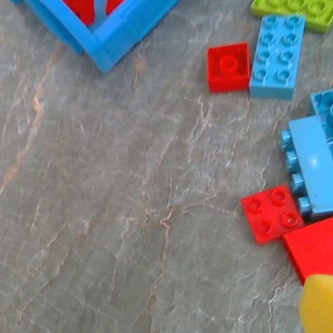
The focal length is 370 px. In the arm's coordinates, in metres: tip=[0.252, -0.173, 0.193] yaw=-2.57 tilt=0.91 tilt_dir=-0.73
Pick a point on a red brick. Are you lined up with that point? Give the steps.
Red brick: pixel (327, 247)
Where the gripper would land if lowered straight down: (212, 305)
Gap right in the picture ~ 0.073 m
Gap up in the picture ~ 0.029 m
Picture right, in the arm's axes = (cos(yaw), sin(yaw)) = (cos(-2.57), sin(-2.57)) = (-0.841, -0.541)
Picture up, in the arm's axes = (-sin(yaw), cos(yaw)) = (0.541, -0.841)
Move = gap right * picture right + gap up * picture up = 0.073 * (-0.841, -0.541) + 0.029 * (0.541, -0.841) = (-0.046, -0.064) m
Target = tip + move = (0.252, -0.173) + (-0.046, -0.064) = (0.206, -0.237) m
Distance to move = sqrt((-0.046)**2 + (-0.064)**2) = 0.079 m
Lined up (within 0.02 m)? 0.079 >= 0.02, so no
